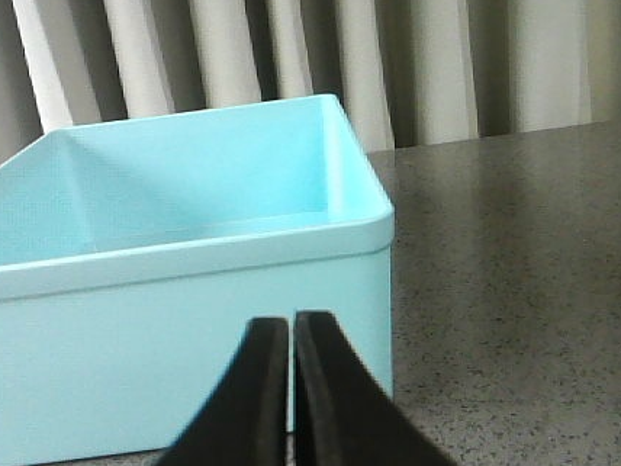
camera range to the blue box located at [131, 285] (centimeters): 29.6
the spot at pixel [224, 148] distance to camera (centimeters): 58.7
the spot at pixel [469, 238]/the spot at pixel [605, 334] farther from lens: spot at pixel [469, 238]
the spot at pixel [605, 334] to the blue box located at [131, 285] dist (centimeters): 24.7
